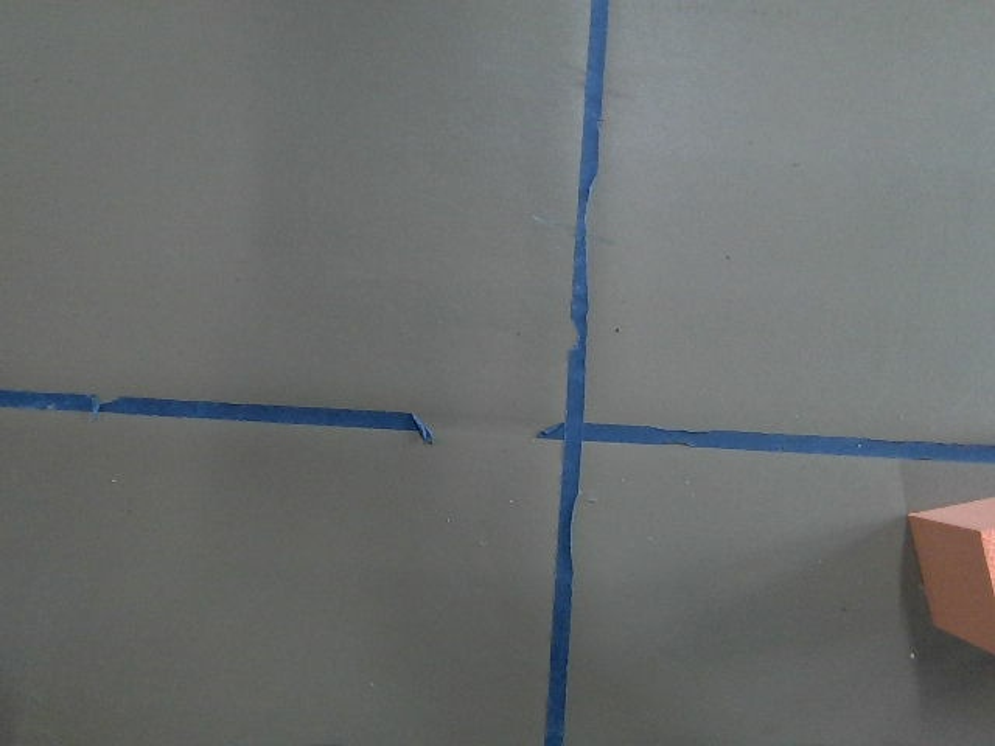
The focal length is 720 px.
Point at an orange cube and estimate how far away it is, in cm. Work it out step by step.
Position in the image: (955, 536)
Edge pixels: (952, 505), (952, 633)
Apparent size = 633 - 505 = 128 px
Real size ~ 6.4 cm
Distance from the camera = focal length * real size / apparent size = 720 * 6.4 / 128 = 36.0 cm
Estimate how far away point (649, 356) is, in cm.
39.7
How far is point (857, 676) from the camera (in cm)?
38.2
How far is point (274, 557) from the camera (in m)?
0.396
